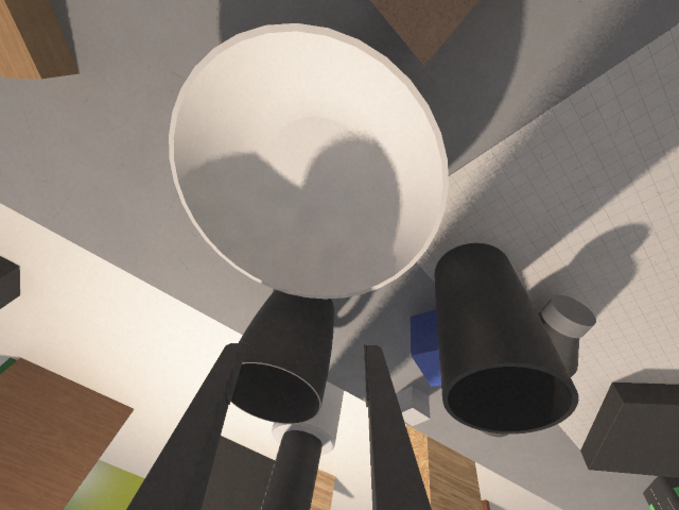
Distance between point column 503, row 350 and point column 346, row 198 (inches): 5
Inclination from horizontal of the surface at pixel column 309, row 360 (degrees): 89
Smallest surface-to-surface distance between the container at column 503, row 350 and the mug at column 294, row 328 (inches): 3
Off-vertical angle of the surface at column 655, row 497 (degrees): 0
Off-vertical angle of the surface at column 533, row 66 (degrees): 90
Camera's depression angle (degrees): 54
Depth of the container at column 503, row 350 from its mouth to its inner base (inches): 4
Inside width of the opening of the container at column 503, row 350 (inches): 2
